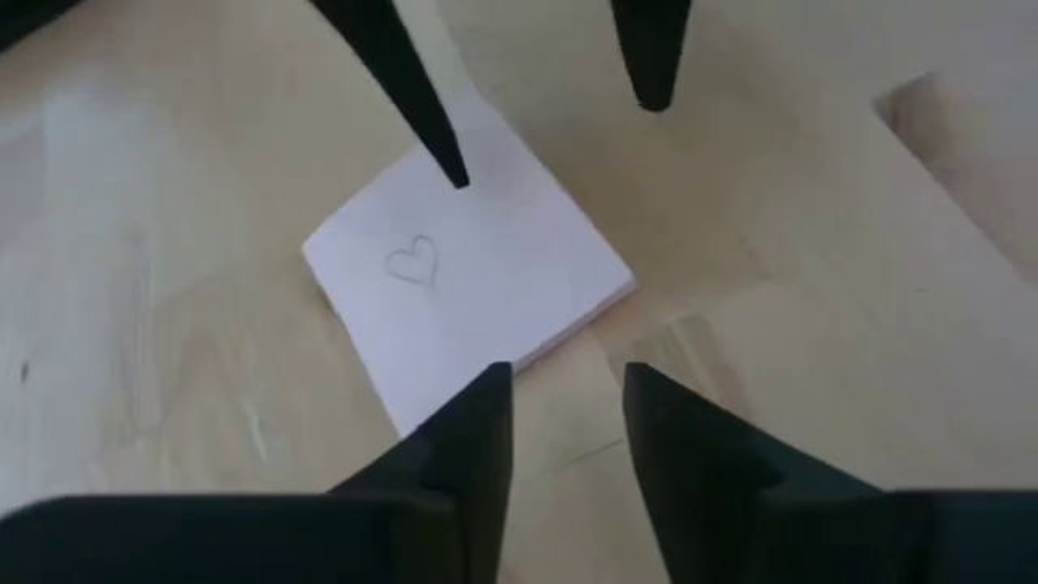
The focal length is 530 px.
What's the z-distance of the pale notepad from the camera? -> 5.6in
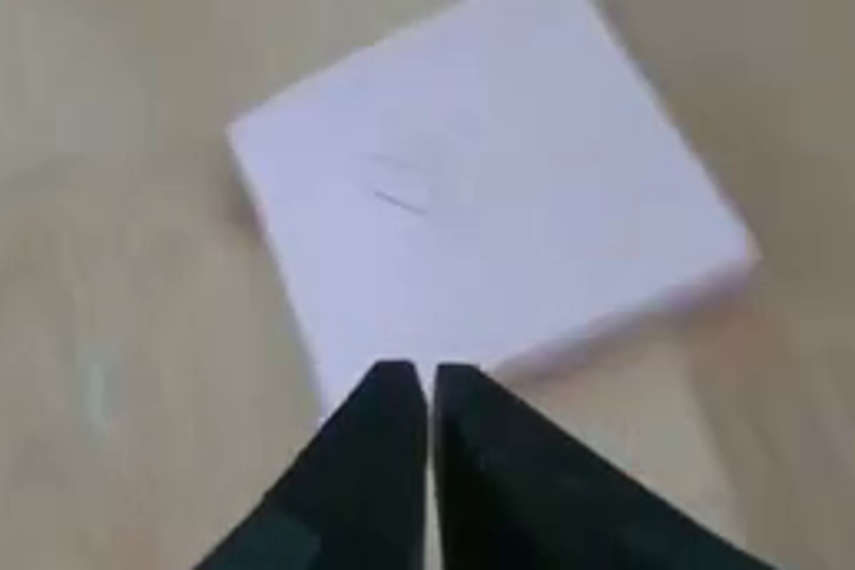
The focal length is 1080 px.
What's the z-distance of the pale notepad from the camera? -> 7.5in
